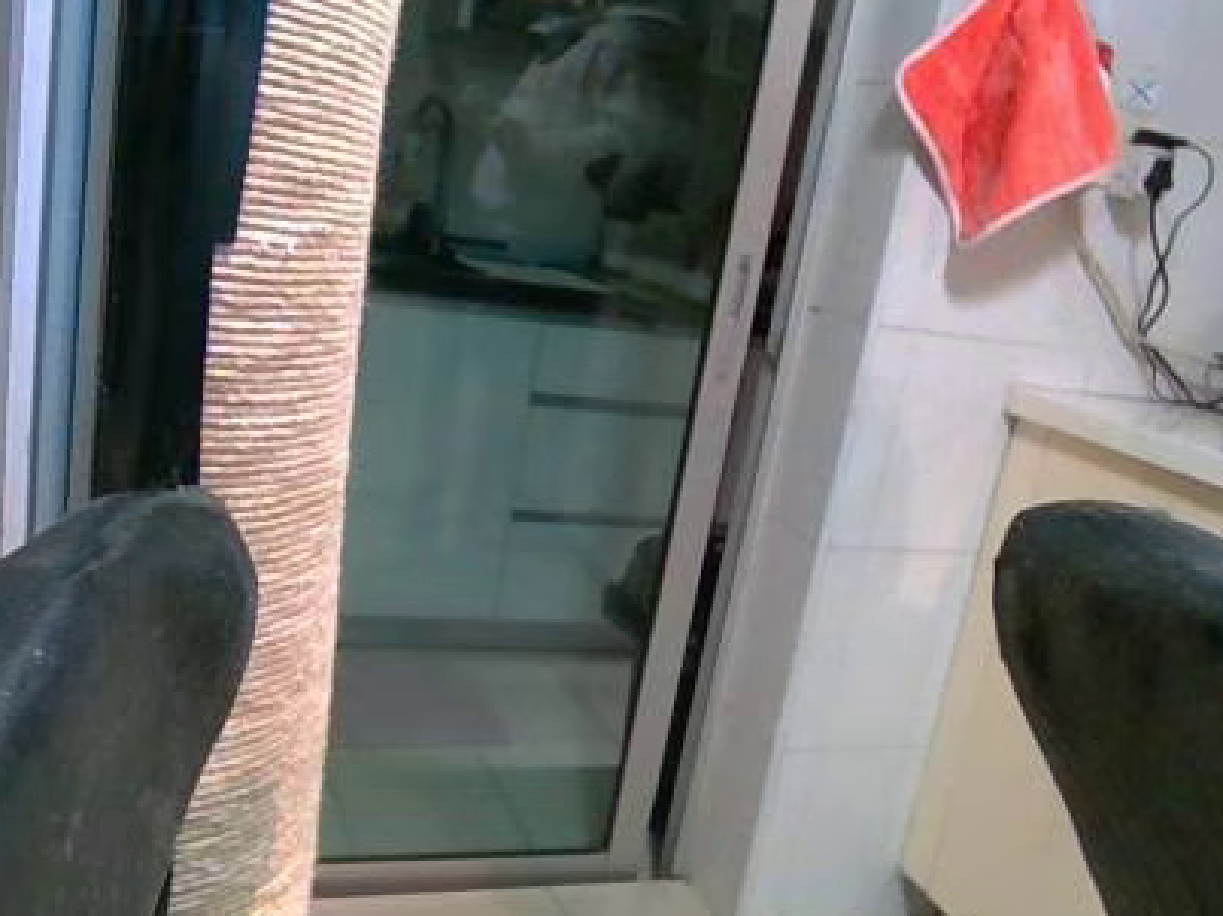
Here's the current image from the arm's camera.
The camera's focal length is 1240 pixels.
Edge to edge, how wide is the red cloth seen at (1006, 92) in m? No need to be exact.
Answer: 0.17 meters
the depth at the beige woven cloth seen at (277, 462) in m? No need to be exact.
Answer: 0.15 meters
